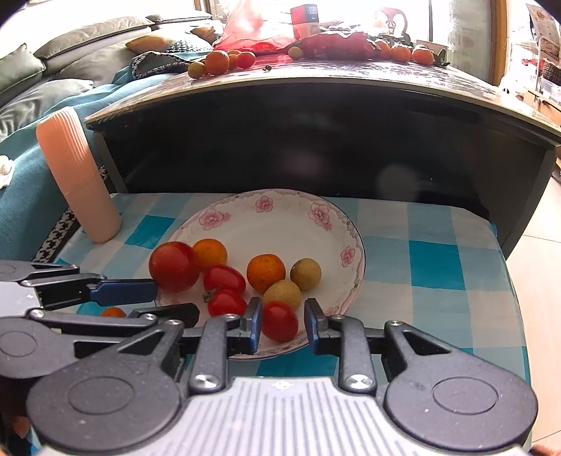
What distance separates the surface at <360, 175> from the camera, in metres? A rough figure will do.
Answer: 0.27 metres.
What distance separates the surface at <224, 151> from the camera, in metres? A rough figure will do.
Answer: 0.29 metres.
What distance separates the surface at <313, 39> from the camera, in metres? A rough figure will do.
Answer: 0.34 metres.
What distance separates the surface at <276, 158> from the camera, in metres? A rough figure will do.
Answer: 0.28 metres.
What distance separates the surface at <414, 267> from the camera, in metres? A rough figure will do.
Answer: 0.22 metres.
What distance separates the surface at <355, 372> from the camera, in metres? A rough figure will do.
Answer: 0.06 metres.
